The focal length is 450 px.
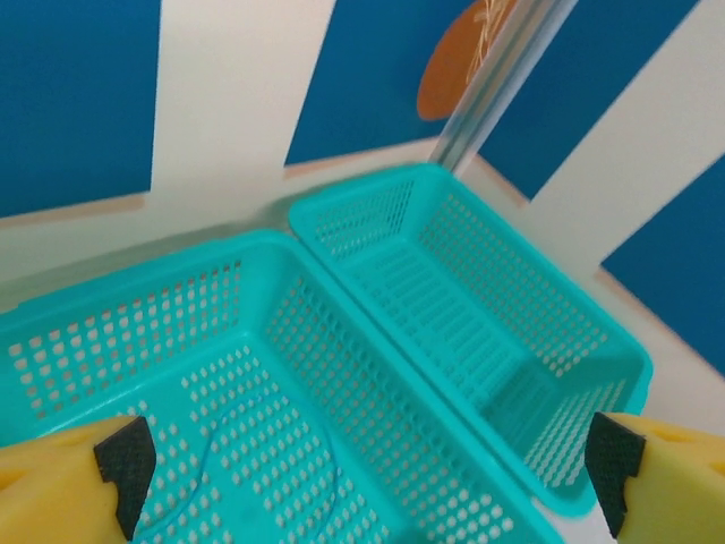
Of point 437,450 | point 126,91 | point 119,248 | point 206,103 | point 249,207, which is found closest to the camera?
point 126,91

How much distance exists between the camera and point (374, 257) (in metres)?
0.564

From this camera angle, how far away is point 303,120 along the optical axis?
1.265ft

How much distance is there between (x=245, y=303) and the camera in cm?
40.5

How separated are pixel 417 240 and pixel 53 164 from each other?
43.3 cm

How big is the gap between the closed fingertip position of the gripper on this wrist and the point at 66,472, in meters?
0.054

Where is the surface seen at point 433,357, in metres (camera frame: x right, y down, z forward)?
(0.078, 0.096, 0.498)

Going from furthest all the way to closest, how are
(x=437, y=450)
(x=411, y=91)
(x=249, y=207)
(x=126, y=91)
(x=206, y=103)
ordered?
(x=411, y=91) > (x=249, y=207) > (x=437, y=450) > (x=206, y=103) > (x=126, y=91)

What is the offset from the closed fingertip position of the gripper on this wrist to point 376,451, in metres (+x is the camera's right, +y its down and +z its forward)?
(0.010, 0.115, 0.277)

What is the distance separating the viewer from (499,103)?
0.543 m

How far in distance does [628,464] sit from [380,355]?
27.1 centimetres

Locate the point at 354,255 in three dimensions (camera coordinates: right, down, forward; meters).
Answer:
(-0.011, -0.019, 0.541)

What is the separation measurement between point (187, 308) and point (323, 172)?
19.7 centimetres

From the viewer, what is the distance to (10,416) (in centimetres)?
28.4

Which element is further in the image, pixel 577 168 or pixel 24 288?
pixel 577 168

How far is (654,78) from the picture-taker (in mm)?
438

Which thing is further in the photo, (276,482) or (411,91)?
(411,91)

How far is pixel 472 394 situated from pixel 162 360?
0.315m

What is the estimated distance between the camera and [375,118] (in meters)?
0.453

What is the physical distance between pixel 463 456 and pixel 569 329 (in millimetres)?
266

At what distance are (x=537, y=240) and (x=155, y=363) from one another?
1.500 ft

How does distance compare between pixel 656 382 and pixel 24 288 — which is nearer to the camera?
pixel 24 288

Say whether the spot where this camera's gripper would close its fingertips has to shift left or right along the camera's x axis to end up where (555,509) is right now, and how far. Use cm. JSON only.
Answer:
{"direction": "right", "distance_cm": 13.7}

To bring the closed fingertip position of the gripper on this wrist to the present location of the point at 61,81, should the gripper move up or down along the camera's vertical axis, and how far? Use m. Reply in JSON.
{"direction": "up", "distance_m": 0.138}

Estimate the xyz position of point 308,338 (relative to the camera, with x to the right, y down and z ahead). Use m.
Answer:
(-0.048, 0.059, 0.392)

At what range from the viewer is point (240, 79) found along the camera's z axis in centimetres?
31.2

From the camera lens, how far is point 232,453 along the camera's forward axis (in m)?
0.353
